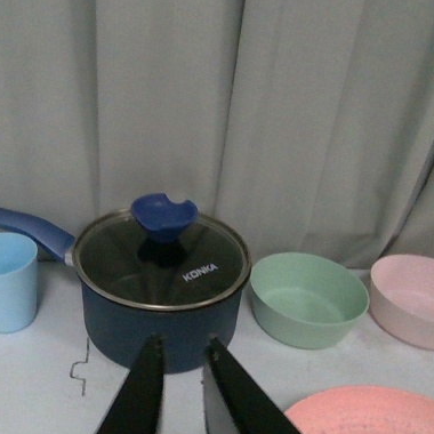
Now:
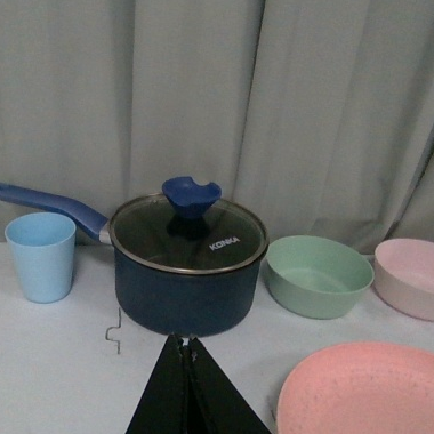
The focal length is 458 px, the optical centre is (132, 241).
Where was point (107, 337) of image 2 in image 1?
[72, 374]
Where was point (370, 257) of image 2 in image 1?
[366, 274]
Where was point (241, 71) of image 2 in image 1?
[220, 74]
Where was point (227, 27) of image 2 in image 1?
[203, 25]
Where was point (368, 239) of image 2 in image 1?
[364, 253]
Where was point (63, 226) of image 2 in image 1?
[24, 250]
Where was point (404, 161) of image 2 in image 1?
[405, 172]
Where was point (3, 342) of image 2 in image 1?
out of view
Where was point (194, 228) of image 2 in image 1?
[168, 253]
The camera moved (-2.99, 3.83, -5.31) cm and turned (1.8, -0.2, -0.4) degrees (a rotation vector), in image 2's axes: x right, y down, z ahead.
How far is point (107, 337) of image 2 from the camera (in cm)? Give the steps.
Match in image 1: (72, 374)
Lens distortion: small
Corrected for the turn = (72, 374) rotated by (-1.8, 0.2, 0.4) degrees = (72, 389)
Shift in y = 389 - 337 = 52 px
Pixels from centre = 389 - 241 = 148 px
Depth = (focal length * move down - pixels from centre * move ahead) / shift = (458 * 3.83 - 148 * (-5.31)) / 52 = (1754.14 - (-785.88)) / 52 = 2540.02 / 52 = 48.8 cm
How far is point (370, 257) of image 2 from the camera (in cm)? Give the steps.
Match in image 1: (366, 274)
Lens distortion: small
Corrected for the turn = (366, 274) rotated by (-1.8, 0.2, 0.4) degrees = (368, 290)
Shift in y = 290 - 257 = 33 px
Pixels from centre = 290 - 241 = 49 px
Depth = (focal length * move down - pixels from centre * move ahead) / shift = (458 * 3.83 - 49 * (-5.31)) / 33 = (1754.14 - (-260.19)) / 33 = 2014.33 / 33 = 61.0 cm
